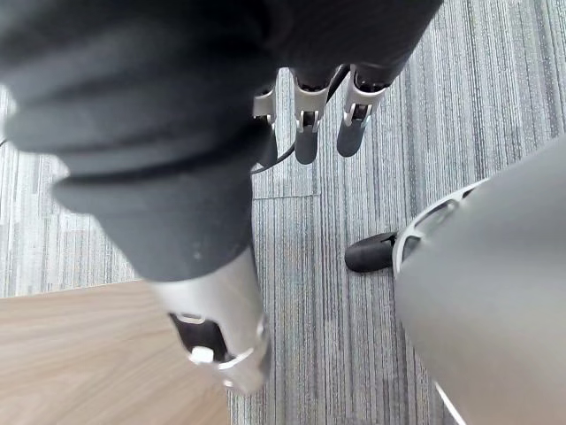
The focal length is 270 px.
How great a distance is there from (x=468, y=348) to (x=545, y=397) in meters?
0.050

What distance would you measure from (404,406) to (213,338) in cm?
61.5

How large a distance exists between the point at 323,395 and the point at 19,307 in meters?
0.552

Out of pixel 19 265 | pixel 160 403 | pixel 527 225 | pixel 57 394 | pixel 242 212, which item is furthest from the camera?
pixel 19 265

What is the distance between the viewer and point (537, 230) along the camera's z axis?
14.3cm

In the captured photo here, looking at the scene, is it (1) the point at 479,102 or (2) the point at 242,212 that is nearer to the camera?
(2) the point at 242,212

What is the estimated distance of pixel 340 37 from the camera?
0.212 ft

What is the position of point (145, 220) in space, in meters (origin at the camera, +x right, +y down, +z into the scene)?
(-0.027, 0.000, 0.055)

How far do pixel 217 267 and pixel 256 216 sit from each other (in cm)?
60.3

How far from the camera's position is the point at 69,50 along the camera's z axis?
4.0 cm

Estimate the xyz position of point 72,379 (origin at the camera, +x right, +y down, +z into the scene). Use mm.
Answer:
(-248, 192, 328)

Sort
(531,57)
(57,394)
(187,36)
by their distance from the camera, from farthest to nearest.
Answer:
1. (531,57)
2. (57,394)
3. (187,36)

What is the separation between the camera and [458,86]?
0.543m

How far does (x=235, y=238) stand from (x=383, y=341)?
583 millimetres

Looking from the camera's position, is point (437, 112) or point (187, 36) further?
point (437, 112)

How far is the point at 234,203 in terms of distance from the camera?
6.2 cm

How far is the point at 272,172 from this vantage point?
2.174 ft

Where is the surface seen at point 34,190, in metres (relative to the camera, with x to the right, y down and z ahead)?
(-0.847, -0.112, 0.950)

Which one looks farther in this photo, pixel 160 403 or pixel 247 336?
pixel 160 403

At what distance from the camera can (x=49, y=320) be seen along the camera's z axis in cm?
31.8

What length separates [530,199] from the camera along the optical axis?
15.6 cm

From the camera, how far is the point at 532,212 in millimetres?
150

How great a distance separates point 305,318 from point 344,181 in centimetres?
32.0
